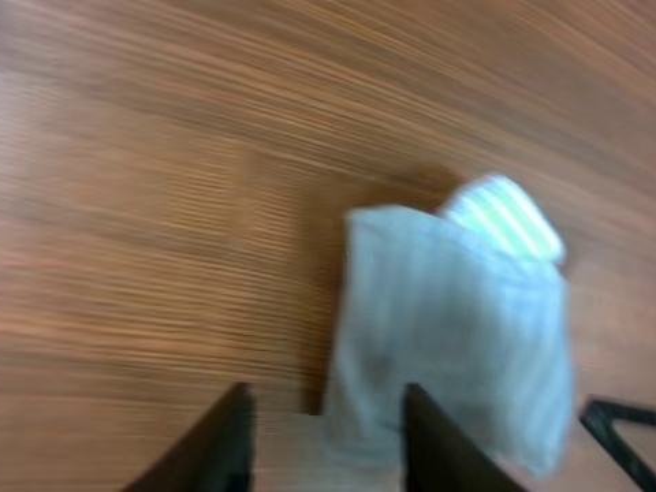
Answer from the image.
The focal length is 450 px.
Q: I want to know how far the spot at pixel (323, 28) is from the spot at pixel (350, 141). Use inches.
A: 2.0
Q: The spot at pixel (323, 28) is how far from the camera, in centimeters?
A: 19.1
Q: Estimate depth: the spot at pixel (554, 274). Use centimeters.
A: 20.0
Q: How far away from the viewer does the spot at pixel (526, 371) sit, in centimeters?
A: 19.4
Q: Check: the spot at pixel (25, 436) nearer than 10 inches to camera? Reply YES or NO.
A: YES
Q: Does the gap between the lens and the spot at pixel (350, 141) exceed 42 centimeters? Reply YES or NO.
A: NO
